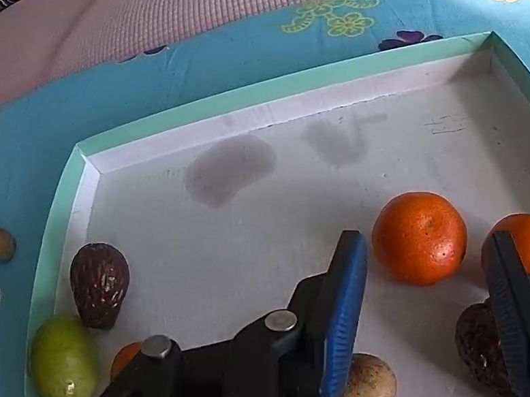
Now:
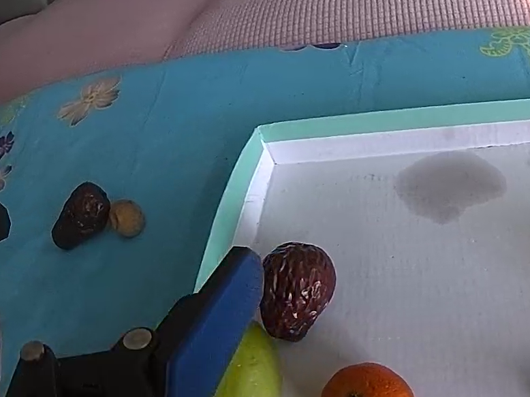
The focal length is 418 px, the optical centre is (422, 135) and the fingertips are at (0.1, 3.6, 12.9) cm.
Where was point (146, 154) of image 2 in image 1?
[14, 183]
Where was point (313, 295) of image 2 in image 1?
[104, 287]
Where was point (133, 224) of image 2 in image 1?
[5, 249]
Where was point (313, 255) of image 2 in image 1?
[104, 252]
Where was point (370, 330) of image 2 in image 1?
[158, 314]
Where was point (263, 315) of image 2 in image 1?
[79, 309]
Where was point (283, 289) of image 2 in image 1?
[82, 284]
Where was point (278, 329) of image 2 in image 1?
[87, 319]
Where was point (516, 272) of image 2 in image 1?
[275, 248]
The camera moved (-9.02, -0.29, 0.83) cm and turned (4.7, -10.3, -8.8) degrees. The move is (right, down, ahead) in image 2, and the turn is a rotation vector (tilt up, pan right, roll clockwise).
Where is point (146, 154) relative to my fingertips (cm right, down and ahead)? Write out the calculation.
In image 1: (14, 183)
Lens distortion: too large to triangulate
Depth ≈ 27.1 cm
Right of the camera ≈ -21.2 cm
Down from the camera ≈ 1.4 cm
Offset = (right, down, depth) - fingertips = (-21.2, 1.4, 27.1) - (0.1, 3.6, 12.9) = (-21.3, -2.2, 14.2) cm
Between the fingers? no
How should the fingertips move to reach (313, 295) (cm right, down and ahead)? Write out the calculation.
In image 1: (104, 287)
Lens distortion: too large to triangulate
Depth ≈ 16.2 cm
Right of the camera ≈ -4.6 cm
Down from the camera ≈ 6.7 cm
Offset = (right, down, depth) - fingertips = (-4.6, 6.7, 16.2) - (0.1, 3.6, 12.9) = (-4.7, 3.1, 3.3) cm
Between the fingers? no
